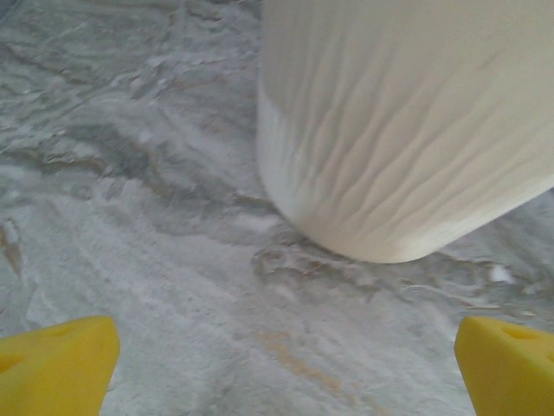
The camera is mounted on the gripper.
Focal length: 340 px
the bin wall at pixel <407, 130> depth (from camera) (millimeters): 154
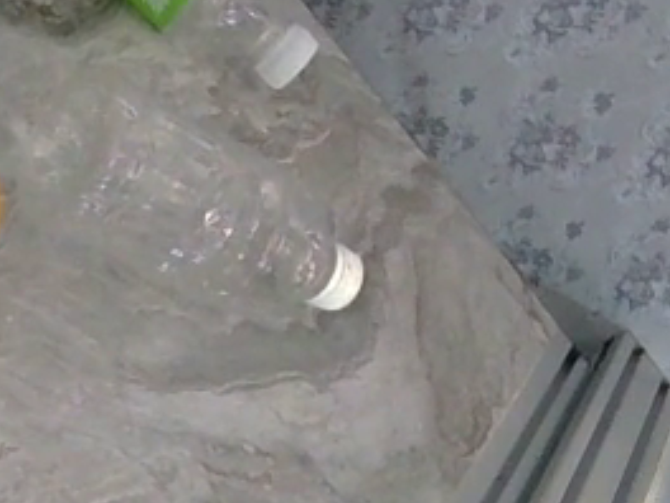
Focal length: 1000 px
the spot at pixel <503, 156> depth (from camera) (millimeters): 707
